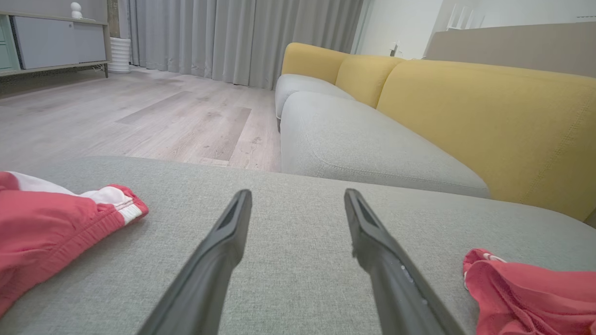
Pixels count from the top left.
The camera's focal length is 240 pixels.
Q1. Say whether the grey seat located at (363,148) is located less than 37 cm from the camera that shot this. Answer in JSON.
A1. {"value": false}

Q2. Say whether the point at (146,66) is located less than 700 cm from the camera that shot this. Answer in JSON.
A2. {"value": true}

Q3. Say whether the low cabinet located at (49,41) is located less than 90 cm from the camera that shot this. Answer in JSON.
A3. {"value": false}

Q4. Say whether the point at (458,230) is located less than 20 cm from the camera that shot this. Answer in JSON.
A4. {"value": false}

